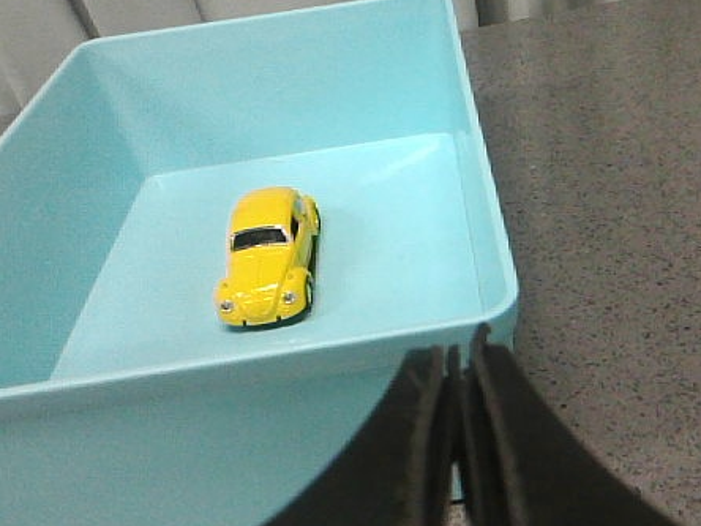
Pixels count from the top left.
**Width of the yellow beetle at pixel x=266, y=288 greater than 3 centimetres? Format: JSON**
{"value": true}

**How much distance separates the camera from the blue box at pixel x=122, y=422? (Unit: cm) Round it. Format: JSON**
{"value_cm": 25}

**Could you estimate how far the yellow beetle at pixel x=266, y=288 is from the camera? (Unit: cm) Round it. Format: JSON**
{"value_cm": 39}

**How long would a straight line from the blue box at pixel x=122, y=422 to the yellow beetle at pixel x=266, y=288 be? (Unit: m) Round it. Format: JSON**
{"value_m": 0.14}

